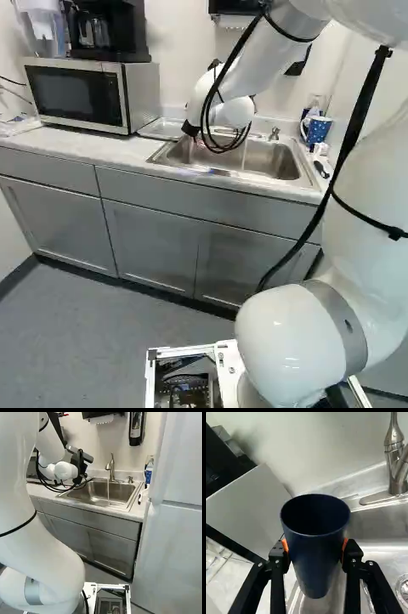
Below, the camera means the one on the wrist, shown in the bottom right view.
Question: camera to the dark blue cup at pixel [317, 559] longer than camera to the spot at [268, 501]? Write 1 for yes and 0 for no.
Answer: 0

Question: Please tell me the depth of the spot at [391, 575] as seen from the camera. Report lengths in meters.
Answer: Maybe 0.333 m.

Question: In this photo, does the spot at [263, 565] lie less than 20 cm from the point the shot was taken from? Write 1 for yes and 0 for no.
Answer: 1

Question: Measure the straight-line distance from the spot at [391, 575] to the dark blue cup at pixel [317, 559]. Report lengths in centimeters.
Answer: 41.7 cm or so.

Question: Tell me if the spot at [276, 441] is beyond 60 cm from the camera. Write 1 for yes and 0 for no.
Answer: 0

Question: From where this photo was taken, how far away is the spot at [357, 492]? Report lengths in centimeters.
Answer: It's roughly 46.0 cm from the lens.

